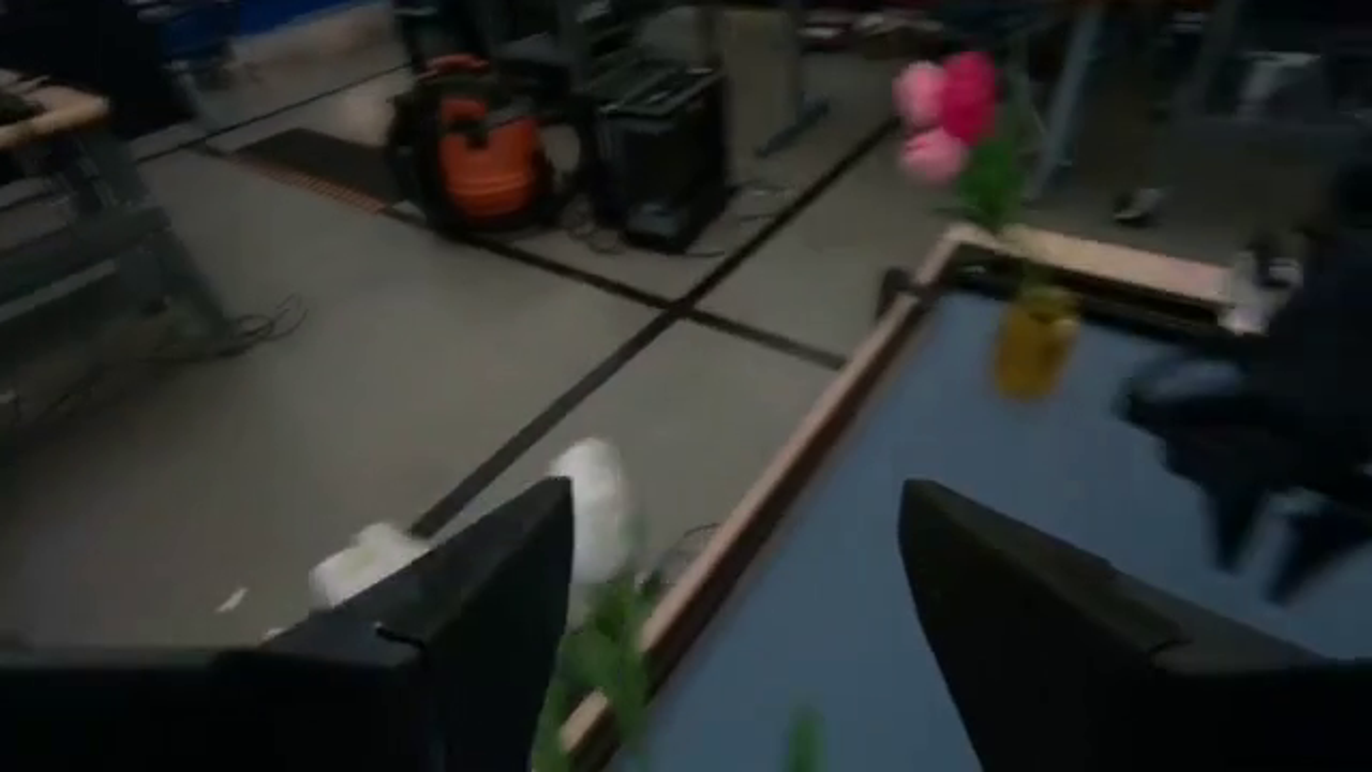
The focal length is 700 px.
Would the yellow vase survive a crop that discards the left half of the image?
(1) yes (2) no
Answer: (1)
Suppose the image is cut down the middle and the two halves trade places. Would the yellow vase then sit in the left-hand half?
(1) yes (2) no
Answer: (1)
